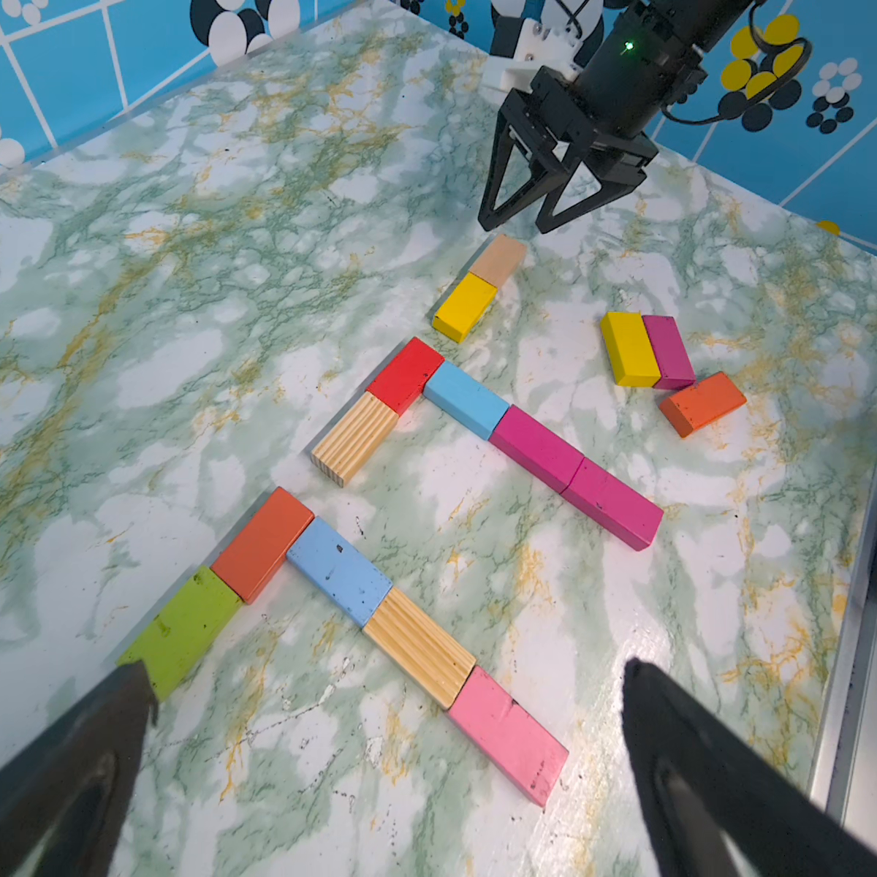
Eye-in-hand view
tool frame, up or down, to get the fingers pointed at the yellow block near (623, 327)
down
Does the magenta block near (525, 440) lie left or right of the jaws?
right
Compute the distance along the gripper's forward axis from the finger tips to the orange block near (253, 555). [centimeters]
16.1 cm
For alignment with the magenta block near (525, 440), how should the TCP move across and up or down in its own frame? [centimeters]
10.5 cm to the right / 8.5 cm down
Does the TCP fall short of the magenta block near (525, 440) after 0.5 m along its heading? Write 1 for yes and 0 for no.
0
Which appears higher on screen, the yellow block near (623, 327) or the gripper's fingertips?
the yellow block near (623, 327)
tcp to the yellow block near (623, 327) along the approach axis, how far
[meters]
0.328 m
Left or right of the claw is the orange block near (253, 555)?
left
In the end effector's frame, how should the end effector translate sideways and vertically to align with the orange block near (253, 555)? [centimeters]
7.2 cm to the left / 11.5 cm down
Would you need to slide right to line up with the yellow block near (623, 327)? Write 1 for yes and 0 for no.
1
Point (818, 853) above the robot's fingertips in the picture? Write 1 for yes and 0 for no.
0
